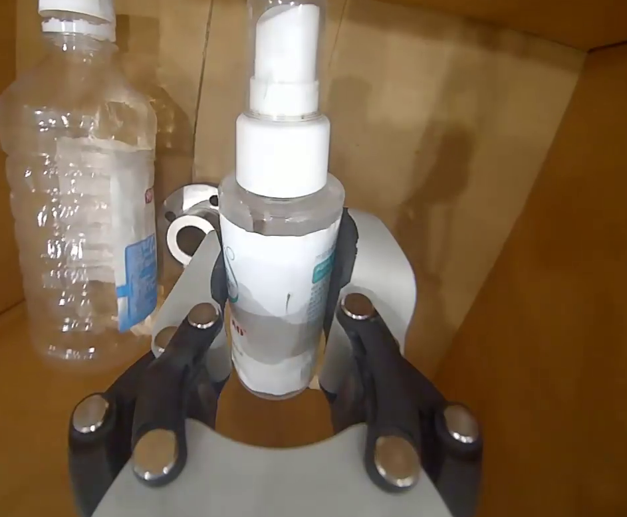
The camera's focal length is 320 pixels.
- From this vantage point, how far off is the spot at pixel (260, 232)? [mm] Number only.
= 90
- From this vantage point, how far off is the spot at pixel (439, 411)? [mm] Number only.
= 72
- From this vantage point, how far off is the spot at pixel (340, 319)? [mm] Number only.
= 86
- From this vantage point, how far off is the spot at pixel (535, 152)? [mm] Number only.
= 149
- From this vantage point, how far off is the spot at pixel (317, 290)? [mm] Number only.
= 108
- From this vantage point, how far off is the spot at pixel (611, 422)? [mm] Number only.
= 93
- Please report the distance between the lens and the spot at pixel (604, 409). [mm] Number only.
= 97
